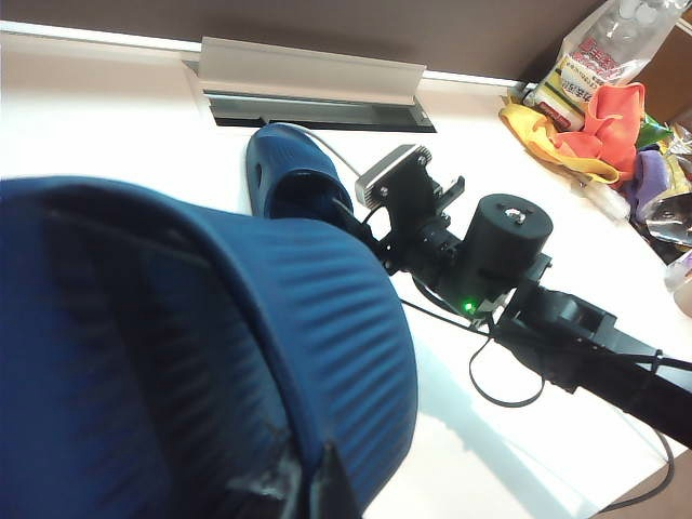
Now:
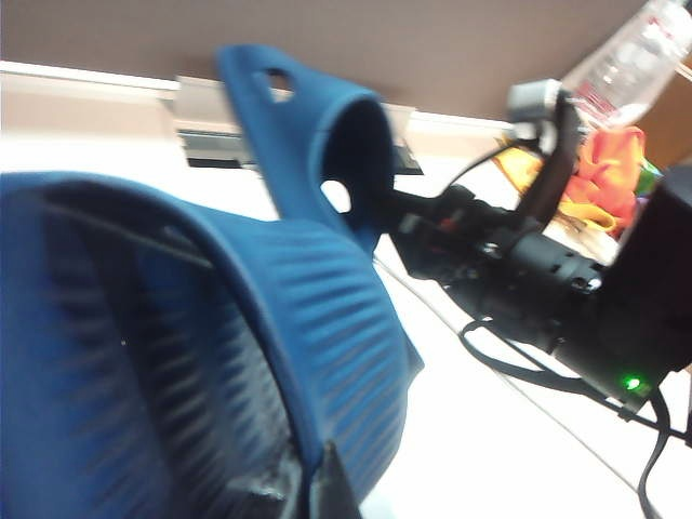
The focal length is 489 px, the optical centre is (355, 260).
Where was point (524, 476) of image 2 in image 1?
[540, 402]
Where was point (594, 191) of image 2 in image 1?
[598, 146]
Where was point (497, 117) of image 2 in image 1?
[503, 75]
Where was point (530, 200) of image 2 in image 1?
moved
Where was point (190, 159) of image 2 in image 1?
[217, 118]
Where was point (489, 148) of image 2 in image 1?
[495, 106]
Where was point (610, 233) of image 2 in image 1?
[612, 185]
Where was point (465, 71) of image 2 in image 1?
[474, 29]
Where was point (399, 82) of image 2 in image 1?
[410, 41]
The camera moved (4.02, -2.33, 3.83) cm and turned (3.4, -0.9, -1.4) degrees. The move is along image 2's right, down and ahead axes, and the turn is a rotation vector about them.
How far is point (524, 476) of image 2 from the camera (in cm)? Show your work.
Same point in image 1: (540, 402)
Lens distortion: small
Without the rotation = (540, 402) rotated by (-3.4, 0.9, 1.4) degrees = (549, 440)
Parallax in y = 440 - 476 = -36 px
Pixels from centre = 440 - 260 = 180 px
Depth = (focal length × move down - pixels from centre × move ahead) / parallax = (489 × (-2.33) - 180 × 3.83) / (-36) = (-1139.37 - 689.4) / (-36) = -1828.77 / (-36) = 50.8 cm
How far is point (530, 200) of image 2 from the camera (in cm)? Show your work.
Same point in image 1: it moved, so can't triangulate
Depth ≈ 27.3 cm
